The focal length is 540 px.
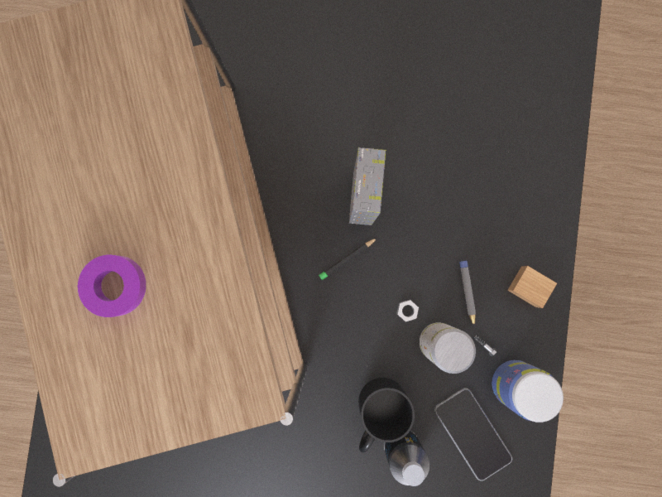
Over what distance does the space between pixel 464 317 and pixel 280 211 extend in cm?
36.5

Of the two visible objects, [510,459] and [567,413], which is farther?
[567,413]

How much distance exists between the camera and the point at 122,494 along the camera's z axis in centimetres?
90.7

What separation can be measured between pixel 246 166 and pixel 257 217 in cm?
8.9

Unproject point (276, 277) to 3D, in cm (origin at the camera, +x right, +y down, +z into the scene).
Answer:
(-9.2, 4.8, 90.9)

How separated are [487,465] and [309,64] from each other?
2.469 ft

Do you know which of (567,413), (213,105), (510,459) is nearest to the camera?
(213,105)

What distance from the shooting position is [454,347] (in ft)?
2.617

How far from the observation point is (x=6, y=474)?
1.674 metres

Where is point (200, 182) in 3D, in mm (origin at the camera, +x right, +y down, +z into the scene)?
(-142, -72, 586)

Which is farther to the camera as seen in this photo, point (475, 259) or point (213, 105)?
point (475, 259)

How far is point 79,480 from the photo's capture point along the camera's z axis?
909 mm

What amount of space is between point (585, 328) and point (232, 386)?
144.4 cm

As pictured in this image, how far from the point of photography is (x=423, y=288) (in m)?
0.924

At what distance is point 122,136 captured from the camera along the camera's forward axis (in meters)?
0.589

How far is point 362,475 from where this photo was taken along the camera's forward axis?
35.72 inches

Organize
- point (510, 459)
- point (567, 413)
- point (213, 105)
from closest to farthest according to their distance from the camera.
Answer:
point (213, 105), point (510, 459), point (567, 413)

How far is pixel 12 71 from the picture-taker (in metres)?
0.593

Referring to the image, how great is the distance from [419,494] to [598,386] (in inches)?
40.86

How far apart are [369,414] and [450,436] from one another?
5.53 inches

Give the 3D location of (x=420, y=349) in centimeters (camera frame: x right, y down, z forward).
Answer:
(15.3, 17.1, 91.3)

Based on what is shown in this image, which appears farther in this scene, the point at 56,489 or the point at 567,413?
the point at 567,413

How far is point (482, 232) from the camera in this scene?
3.048 ft
